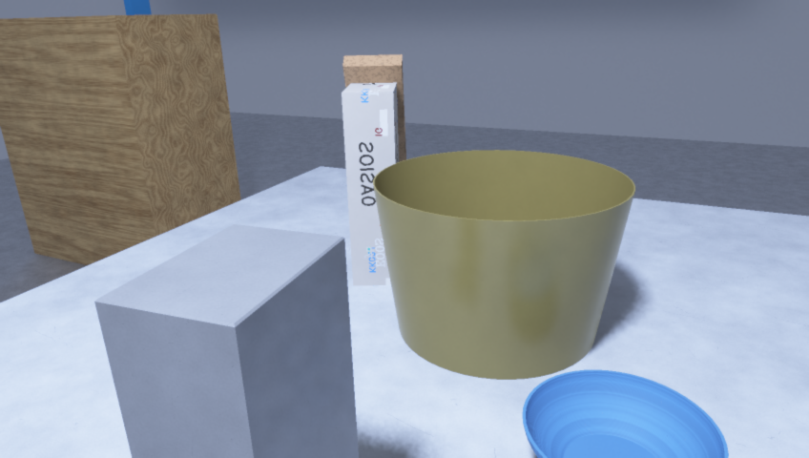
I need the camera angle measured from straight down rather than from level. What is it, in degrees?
69

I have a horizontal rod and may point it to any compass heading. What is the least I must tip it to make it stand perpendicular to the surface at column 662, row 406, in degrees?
33

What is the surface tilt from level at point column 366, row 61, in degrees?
32

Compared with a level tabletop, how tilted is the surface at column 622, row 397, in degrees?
54

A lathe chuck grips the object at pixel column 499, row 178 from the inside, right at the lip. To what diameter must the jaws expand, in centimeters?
20.9

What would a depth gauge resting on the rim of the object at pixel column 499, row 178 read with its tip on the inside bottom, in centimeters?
12.9

